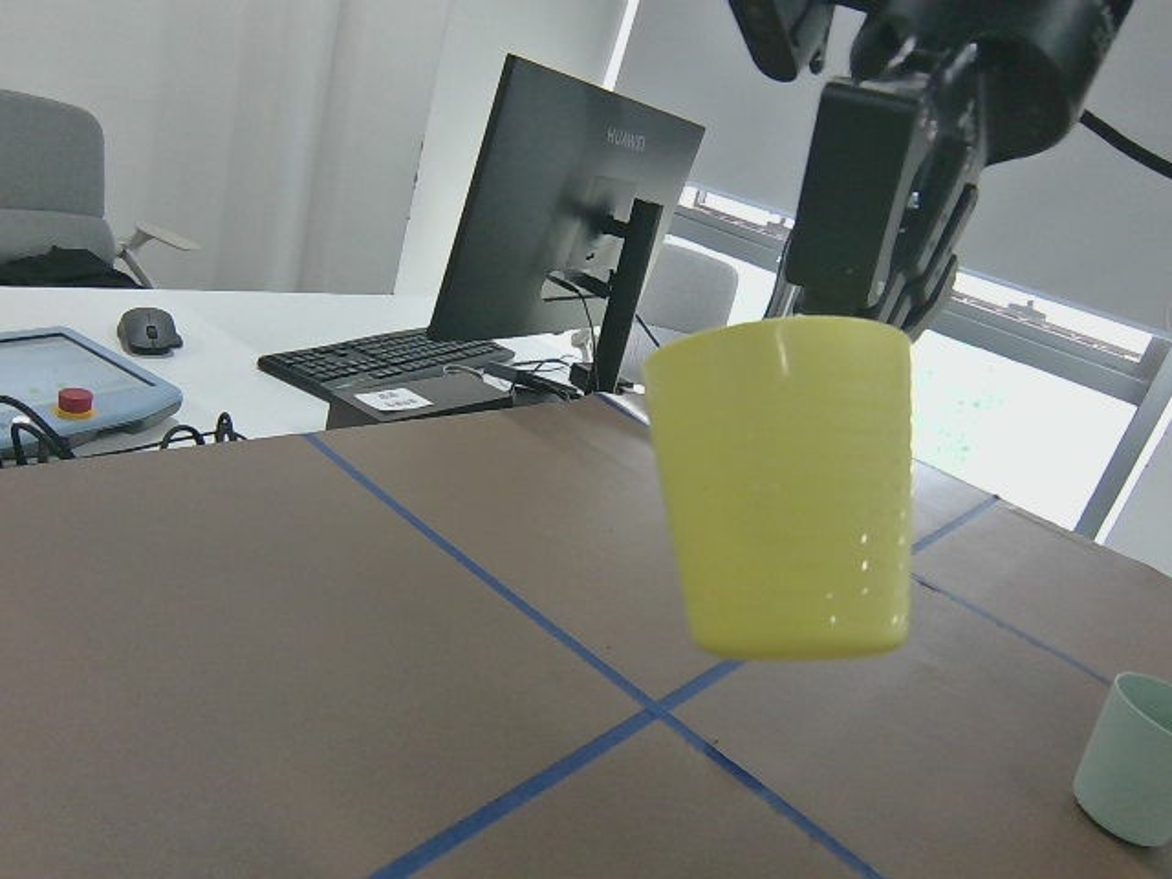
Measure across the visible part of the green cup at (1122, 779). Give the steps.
Actual size ≈ 9.8 cm
Edges: (1122, 674), (1122, 837)
Size in pixels = 837 − 674 = 163 px
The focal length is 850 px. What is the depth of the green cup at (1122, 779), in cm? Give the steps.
Distance = focal length × actual size / size in pixels = 850 × 9.8 / 163 = 51.1 cm
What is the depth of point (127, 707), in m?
0.409
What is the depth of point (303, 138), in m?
2.309
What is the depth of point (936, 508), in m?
1.011
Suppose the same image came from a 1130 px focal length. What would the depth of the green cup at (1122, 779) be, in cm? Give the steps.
Distance = focal length × actual size / size in pixels = 1130 × 9.8 / 163 = 67.9 cm
